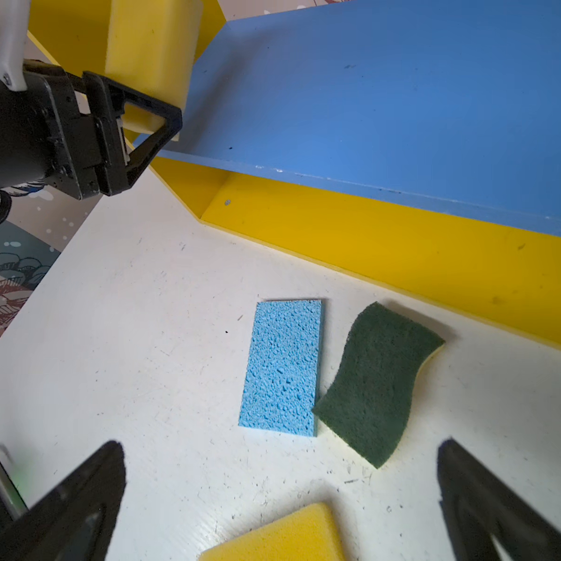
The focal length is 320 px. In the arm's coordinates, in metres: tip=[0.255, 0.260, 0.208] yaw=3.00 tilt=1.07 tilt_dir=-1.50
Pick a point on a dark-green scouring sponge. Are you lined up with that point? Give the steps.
Dark-green scouring sponge: pixel (364, 404)
Spot straight below the gripper: (370, 479)
Error right in the picture ≈ 0.005 m
Error up in the picture ≈ 0.048 m
Picture right, in the arm's axes = (cos(yaw), sin(yaw)) = (cos(3.00), sin(3.00)) = (-0.990, 0.141)
Picture up, in the arm's axes = (-sin(yaw), cos(yaw)) = (-0.141, -0.990)
Move = error right × picture right + error up × picture up = 0.005 × (-0.990, 0.141) + 0.048 × (-0.141, -0.990) = (-0.012, -0.047) m
New position = tip + move = (0.255, 0.260) + (-0.012, -0.047) = (0.243, 0.213) m
Length of the move = √((-0.012)² + (-0.047)²) = 0.049 m
Lined up (within 0.02 m)? 0.049 ≥ 0.02, so no
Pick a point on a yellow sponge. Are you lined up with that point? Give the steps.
Yellow sponge: pixel (302, 536)
Spot straight below the gripper: (370, 479)
Error right in the picture ≈ -0.051 m
Error up in the picture ≈ -0.034 m
Picture right, in the arm's axes = (cos(yaw), sin(yaw)) = (cos(3.00), sin(3.00)) = (-0.990, 0.141)
Picture up, in the arm's axes = (-sin(yaw), cos(yaw)) = (-0.141, -0.990)
Move = error right × picture right + error up × picture up = -0.051 × (-0.990, 0.141) + (-0.034) × (-0.141, -0.990) = (0.055, 0.026) m
New position = tip + move = (0.255, 0.260) + (0.055, 0.026) = (0.310, 0.286) m
Length of the move = √(0.055² + 0.026²) = 0.061 m
Lined up (within 0.02 m)? 0.061 ≥ 0.02, so no
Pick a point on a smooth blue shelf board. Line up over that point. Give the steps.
Smooth blue shelf board: pixel (539, 115)
Spot straight below the gripper: (370, 479)
Error right in the picture ≈ 0.135 m
Error up in the picture ≈ 0.159 m
Picture right, in the arm's axes = (cos(yaw), sin(yaw)) = (cos(3.00), sin(3.00)) = (-0.990, 0.141)
Picture up, in the arm's axes = (-sin(yaw), cos(yaw)) = (-0.141, -0.990)
Move = error right × picture right + error up × picture up = 0.135 × (-0.990, 0.141) + 0.159 × (-0.141, -0.990) = (-0.156, -0.138) m
New position = tip + move = (0.255, 0.260) + (-0.156, -0.138) = (0.099, 0.122) m
Length of the move = √((-0.156)² + (-0.138)²) = 0.208 m
Lined up to begin with (within 0.02 m)? 0.208 ≥ 0.02, so no
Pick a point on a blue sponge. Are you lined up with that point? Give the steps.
Blue sponge: pixel (284, 355)
Spot straight below the gripper: (370, 479)
Error right in the picture ≈ -0.068 m
Error up in the picture ≈ 0.097 m
Picture right, in the arm's axes = (cos(yaw), sin(yaw)) = (cos(3.00), sin(3.00)) = (-0.990, 0.141)
Picture up, in the arm's axes = (-sin(yaw), cos(yaw)) = (-0.141, -0.990)
Move = error right × picture right + error up × picture up = -0.068 × (-0.990, 0.141) + 0.097 × (-0.141, -0.990) = (0.054, -0.106) m
New position = tip + move = (0.255, 0.260) + (0.054, -0.106) = (0.309, 0.154) m
Length of the move = √(0.054² + (-0.106)²) = 0.119 m
Lined up (within 0.02 m)? 0.119 ≥ 0.02, so no
